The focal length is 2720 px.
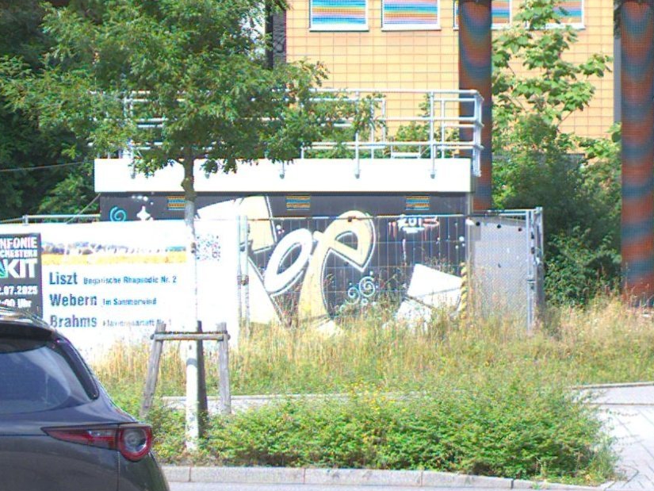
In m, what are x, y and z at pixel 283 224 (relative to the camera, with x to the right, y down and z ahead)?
(-0.55, -0.26, 34.13)

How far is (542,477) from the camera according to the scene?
73.8 feet

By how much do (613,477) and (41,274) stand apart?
42.1 feet

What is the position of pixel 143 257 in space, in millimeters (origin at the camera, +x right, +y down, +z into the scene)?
(-2263, 148, 33395)

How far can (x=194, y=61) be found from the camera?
23098mm

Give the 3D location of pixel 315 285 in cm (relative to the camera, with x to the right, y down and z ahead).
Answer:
(-14, 49, 3396)

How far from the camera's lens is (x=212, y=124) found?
75.5 feet

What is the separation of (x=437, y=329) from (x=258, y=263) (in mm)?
2298

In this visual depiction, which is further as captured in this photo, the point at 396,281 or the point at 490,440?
the point at 396,281

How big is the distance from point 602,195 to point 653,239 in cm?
417

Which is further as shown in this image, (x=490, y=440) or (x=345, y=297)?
(x=345, y=297)

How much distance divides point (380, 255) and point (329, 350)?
2676 millimetres

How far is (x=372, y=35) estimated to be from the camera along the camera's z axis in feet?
202

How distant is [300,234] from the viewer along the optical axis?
34172 mm

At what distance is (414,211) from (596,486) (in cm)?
1223

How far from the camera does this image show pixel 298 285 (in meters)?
34.2

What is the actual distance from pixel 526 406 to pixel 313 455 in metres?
1.96

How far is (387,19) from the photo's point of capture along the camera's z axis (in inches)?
2423

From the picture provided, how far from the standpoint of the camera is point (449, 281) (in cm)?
3396

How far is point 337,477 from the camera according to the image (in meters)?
22.6
